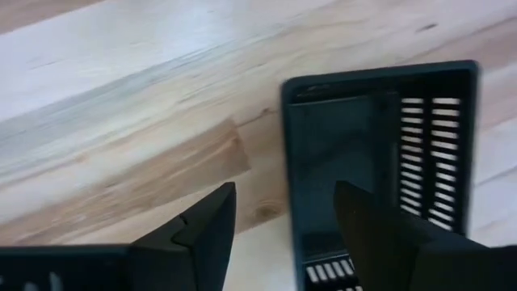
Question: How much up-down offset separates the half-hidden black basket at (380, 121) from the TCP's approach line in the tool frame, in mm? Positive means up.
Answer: 7

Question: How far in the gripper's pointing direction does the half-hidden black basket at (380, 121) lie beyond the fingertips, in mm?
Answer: 97

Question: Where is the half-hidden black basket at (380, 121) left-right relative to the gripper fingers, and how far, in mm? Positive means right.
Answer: 80

